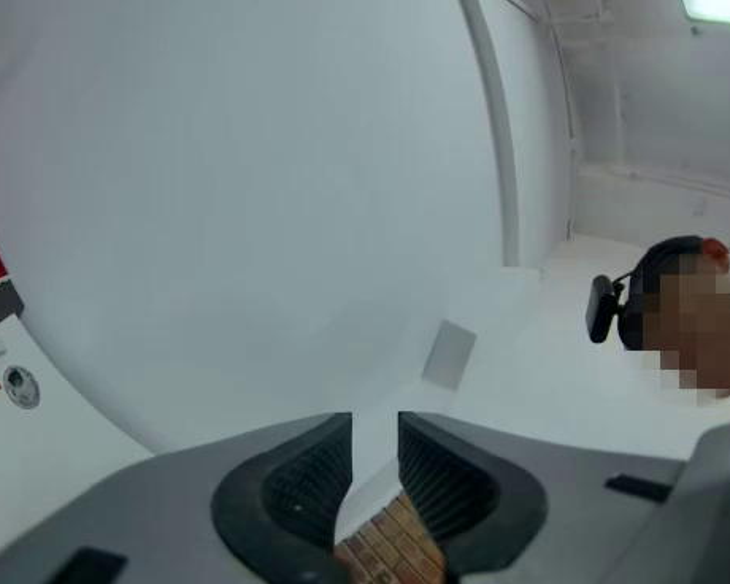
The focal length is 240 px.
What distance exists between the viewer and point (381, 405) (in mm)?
795

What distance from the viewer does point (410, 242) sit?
666 millimetres

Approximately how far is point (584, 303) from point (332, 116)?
51.22 inches

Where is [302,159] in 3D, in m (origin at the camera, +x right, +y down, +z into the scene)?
(-0.129, -0.270, 0.445)

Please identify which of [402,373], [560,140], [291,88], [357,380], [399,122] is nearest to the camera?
[291,88]

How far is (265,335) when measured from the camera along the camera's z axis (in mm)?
505

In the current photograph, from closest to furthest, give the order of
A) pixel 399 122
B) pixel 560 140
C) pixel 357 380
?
pixel 399 122
pixel 357 380
pixel 560 140

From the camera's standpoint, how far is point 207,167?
14.06 inches

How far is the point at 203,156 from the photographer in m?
0.35

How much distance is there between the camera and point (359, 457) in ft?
2.25

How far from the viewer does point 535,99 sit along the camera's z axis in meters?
0.77

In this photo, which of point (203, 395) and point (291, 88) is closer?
point (291, 88)

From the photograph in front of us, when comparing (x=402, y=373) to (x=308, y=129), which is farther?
(x=402, y=373)

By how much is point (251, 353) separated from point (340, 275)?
271 millimetres

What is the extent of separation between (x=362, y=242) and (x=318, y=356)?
31.0cm

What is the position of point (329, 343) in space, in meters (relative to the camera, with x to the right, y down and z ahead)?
(-0.092, 0.133, 0.605)

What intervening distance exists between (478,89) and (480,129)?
151mm

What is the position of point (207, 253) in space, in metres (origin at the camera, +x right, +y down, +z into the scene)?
(-0.293, -0.072, 0.399)

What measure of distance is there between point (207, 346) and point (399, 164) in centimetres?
61.9

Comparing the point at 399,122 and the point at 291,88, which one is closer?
the point at 291,88

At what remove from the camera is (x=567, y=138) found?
3.458ft

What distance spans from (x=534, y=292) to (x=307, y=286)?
39.61 inches

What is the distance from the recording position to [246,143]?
15.00 inches
